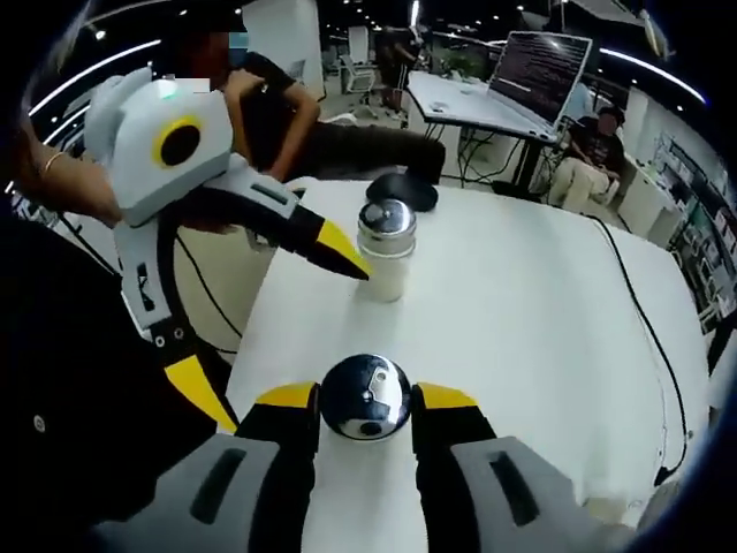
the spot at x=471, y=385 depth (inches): 7
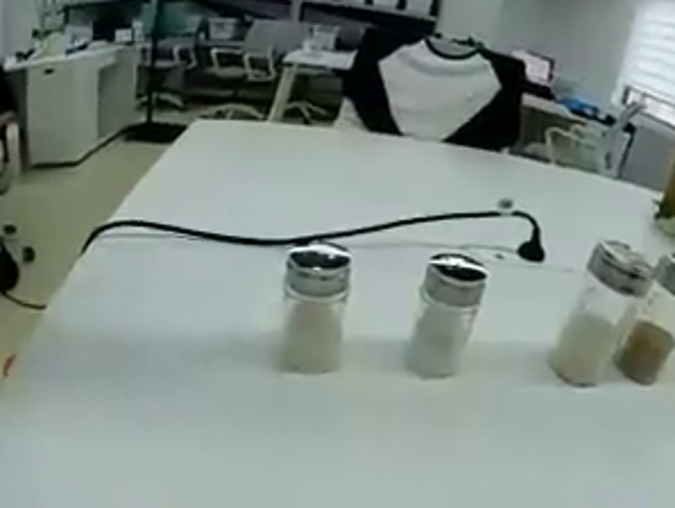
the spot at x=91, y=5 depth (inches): 173
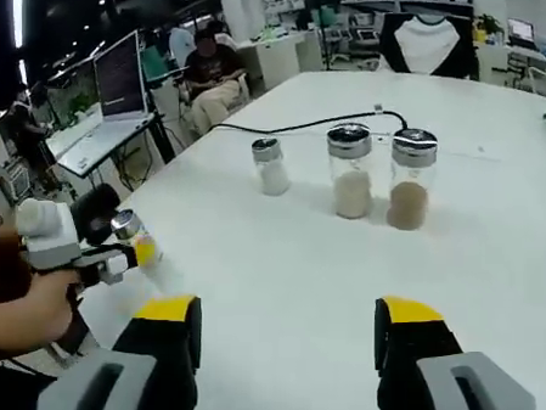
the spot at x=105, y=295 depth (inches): 13
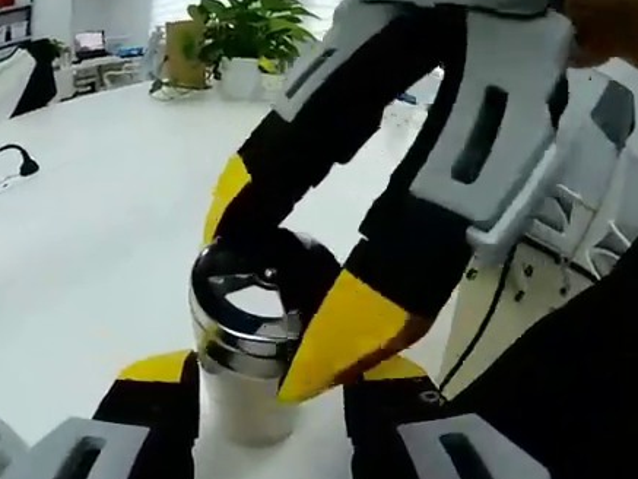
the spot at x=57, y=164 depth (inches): 14
